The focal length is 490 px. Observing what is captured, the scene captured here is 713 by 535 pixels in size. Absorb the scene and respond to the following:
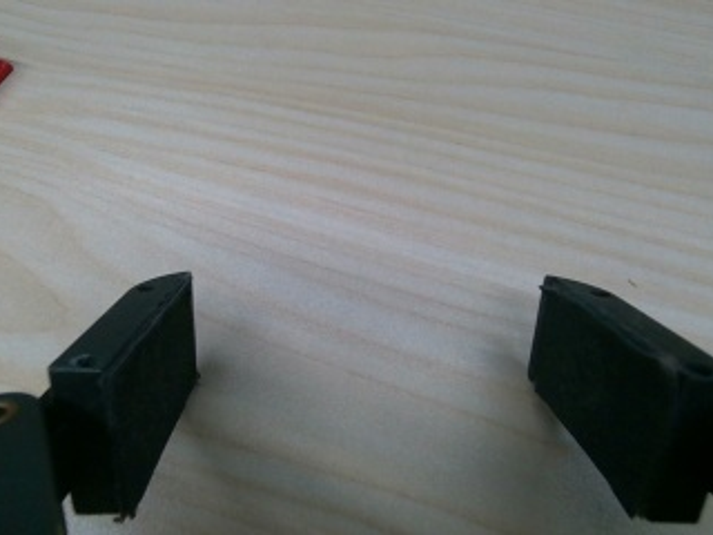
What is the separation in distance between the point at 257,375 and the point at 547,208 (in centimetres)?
8.4

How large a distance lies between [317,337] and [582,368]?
0.171 feet

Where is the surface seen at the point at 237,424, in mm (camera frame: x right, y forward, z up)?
(-24, 96, -32)

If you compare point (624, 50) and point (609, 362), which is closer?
point (609, 362)

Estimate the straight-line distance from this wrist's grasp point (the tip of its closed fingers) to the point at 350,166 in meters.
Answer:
0.039

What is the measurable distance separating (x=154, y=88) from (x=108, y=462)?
0.120 meters

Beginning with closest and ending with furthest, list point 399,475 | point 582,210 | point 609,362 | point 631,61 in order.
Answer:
point 609,362, point 399,475, point 582,210, point 631,61

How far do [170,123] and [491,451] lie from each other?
118 mm

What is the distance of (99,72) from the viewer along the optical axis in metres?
0.145

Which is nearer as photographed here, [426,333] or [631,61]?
[426,333]

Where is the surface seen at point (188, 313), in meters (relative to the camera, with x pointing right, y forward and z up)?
(-0.030, 0.083, -0.008)

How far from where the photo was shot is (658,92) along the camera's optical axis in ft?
0.508

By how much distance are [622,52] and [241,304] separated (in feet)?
0.484

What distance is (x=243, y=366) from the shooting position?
102 millimetres

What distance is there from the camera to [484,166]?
135 millimetres

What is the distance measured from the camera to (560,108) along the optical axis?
0.489 ft

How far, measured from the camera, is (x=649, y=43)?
0.550 ft

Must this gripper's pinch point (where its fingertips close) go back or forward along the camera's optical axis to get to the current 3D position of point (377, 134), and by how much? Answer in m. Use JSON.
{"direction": "forward", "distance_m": 0.026}

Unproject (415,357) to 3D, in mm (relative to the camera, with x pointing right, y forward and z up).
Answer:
(12, 106, -19)

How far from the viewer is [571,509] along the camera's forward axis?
93 millimetres

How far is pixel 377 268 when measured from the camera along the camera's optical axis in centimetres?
11.7

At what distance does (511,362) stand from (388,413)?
2.9cm

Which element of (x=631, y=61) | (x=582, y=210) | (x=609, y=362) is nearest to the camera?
(x=609, y=362)

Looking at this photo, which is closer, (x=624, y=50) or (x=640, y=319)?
(x=640, y=319)

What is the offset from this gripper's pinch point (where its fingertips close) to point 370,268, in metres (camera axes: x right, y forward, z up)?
(0.004, 0.004, 0.006)

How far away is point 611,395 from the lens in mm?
73

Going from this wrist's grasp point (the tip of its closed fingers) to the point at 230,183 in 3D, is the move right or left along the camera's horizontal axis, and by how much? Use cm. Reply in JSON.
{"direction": "left", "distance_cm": 3.3}
